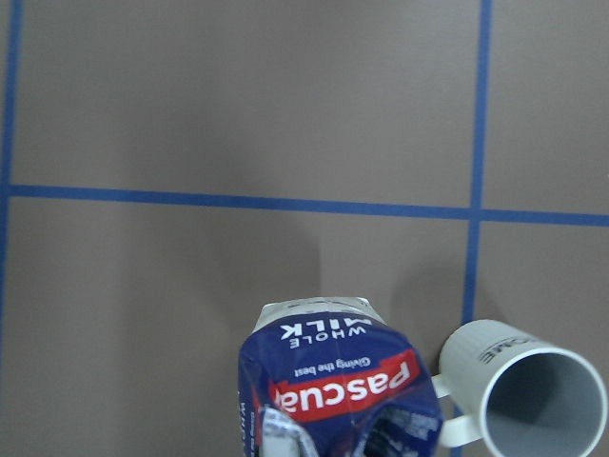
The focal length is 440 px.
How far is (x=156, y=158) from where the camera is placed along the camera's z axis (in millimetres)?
359

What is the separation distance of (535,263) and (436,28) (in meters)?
0.211

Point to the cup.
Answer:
(533, 394)

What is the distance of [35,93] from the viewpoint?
0.355 m

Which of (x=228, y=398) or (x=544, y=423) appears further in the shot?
(x=228, y=398)

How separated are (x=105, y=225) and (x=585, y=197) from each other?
397 millimetres

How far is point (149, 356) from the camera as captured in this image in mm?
360

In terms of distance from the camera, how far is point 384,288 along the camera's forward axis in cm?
36.5

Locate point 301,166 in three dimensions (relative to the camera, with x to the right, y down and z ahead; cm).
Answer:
(-0.3, -5.3, 36.2)

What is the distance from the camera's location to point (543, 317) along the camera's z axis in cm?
37.0

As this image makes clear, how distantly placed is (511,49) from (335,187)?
0.186 m

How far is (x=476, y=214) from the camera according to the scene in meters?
0.367

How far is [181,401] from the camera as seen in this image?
1.185 feet

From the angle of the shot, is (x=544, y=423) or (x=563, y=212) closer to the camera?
(x=544, y=423)

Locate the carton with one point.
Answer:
(333,380)

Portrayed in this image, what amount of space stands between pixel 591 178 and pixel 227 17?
32.9 cm

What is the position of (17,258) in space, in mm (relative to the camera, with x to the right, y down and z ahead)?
(-232, 22, 357)

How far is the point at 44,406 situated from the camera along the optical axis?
1.175 feet
